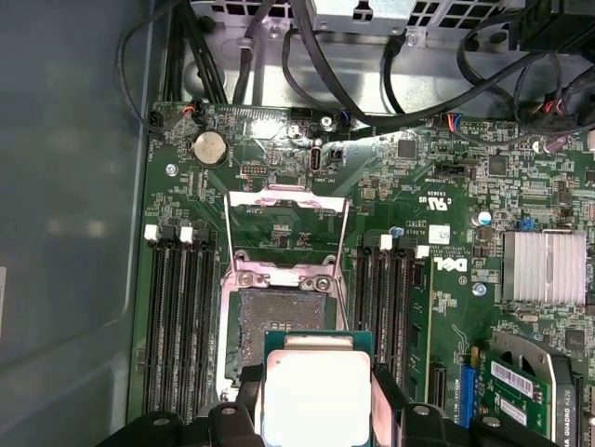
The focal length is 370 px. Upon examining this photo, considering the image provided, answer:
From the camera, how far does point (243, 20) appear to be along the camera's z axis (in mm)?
246

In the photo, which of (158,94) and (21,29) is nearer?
(21,29)

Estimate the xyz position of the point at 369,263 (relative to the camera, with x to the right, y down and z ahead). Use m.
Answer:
(0.045, 0.022, 0.224)

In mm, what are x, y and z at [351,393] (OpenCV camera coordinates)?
(23, 66, 147)

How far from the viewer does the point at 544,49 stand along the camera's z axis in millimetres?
191

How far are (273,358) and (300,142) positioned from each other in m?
0.136

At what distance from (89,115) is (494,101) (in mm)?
242

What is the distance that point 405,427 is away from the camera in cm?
9.8

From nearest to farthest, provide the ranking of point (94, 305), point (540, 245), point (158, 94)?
point (94, 305)
point (540, 245)
point (158, 94)

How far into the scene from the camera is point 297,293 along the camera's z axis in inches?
8.79

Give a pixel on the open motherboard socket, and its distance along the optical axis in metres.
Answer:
(274, 321), 0.223 metres

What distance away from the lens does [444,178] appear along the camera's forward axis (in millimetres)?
231

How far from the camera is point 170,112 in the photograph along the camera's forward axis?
232mm

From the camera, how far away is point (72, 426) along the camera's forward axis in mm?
169

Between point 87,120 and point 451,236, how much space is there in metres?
0.208

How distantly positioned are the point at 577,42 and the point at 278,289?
204 mm

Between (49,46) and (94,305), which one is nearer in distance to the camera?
(49,46)

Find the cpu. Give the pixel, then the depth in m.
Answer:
(315, 386), 0.147 m

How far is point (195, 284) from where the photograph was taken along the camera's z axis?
22.4 centimetres
